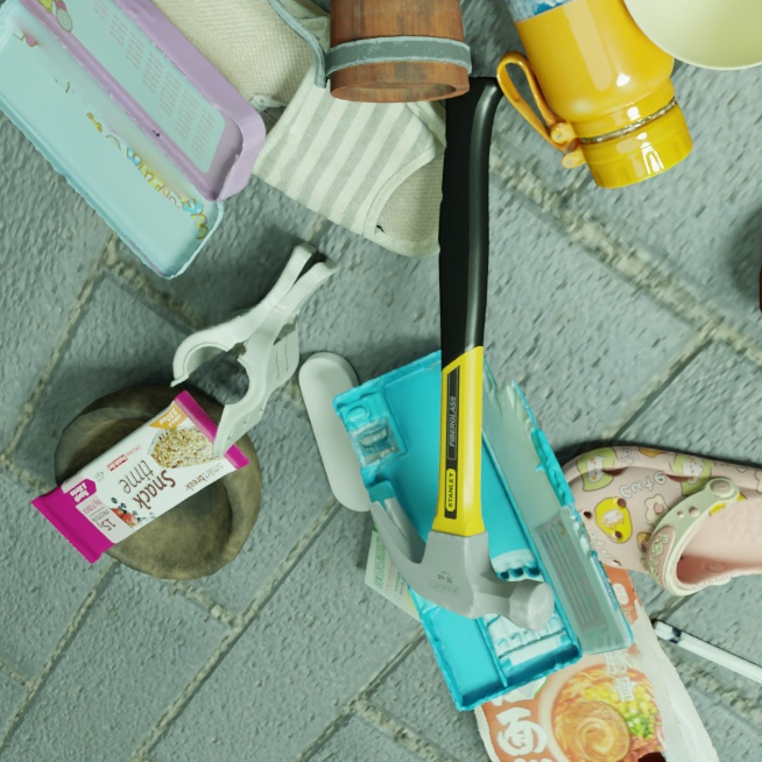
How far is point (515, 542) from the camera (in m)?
0.661
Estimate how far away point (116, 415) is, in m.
0.804
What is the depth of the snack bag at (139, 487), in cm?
79.3
